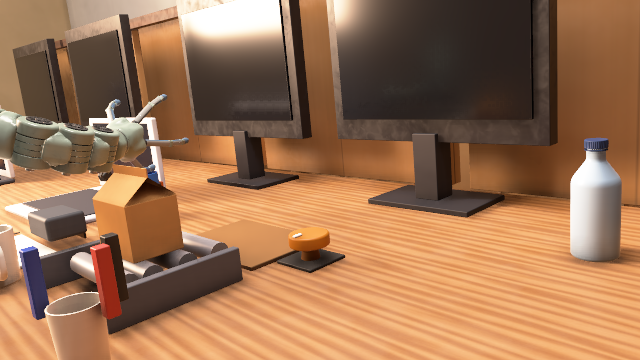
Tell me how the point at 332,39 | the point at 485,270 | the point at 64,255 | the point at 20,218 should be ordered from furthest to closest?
the point at 20,218 → the point at 332,39 → the point at 64,255 → the point at 485,270

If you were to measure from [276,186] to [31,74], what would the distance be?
1908 millimetres

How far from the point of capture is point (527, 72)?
98.4 cm

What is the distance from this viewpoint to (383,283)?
79.2 cm

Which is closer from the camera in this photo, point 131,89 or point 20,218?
point 20,218

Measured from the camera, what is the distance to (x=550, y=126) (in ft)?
3.228

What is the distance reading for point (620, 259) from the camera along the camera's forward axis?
79.9 centimetres

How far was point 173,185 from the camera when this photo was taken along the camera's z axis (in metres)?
1.710

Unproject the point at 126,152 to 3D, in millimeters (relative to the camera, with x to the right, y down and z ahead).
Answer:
(-408, -58, 1131)

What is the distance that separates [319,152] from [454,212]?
2.123 feet

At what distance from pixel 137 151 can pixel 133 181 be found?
346 mm

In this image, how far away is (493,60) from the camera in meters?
1.026

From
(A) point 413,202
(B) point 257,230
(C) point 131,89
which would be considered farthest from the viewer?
(C) point 131,89

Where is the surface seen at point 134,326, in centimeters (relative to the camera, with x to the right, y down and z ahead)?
(-25.1, 19.8, 72.7)

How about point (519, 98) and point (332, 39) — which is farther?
point (332, 39)

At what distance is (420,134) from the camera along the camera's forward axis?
117.4 centimetres

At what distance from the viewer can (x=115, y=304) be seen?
578 millimetres

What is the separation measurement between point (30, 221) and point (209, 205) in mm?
413

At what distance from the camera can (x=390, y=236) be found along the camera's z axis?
1.005m

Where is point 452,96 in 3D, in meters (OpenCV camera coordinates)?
(0.273, -0.172, 1.104)

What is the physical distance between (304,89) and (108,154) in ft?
1.889

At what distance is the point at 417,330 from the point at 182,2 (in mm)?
1410

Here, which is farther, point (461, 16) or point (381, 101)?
point (381, 101)
